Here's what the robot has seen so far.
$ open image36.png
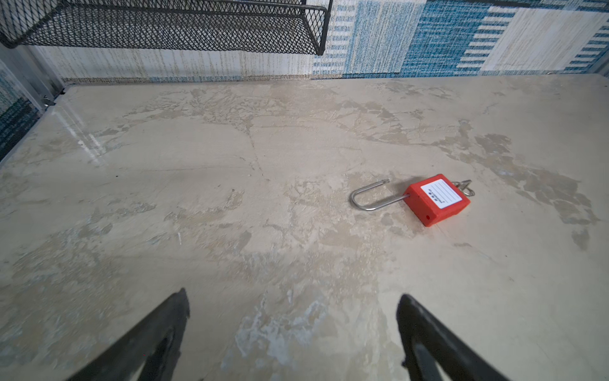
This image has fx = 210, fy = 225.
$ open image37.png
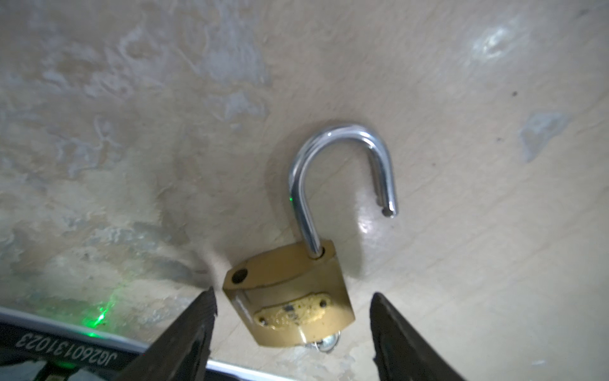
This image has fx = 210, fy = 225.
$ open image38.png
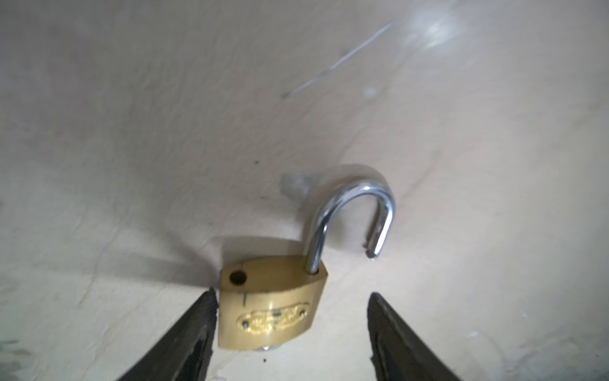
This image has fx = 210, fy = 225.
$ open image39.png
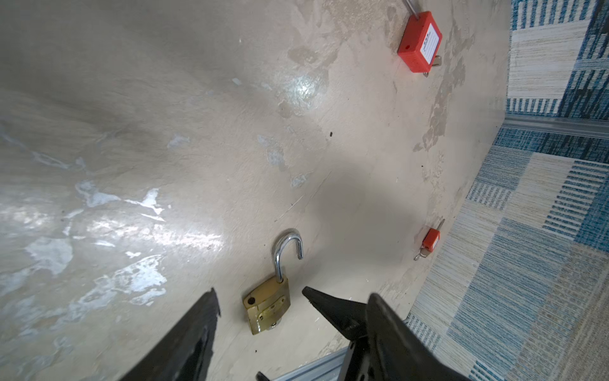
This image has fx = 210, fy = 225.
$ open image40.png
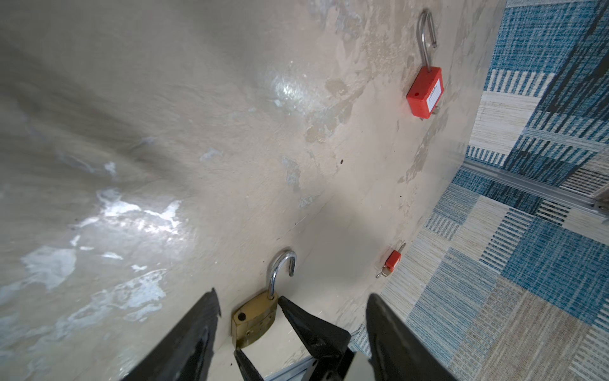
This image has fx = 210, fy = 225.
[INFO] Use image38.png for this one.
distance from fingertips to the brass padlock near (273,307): 1.0 cm.
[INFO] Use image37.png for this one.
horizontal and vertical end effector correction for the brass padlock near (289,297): 0.0 cm left, then 1.3 cm up.
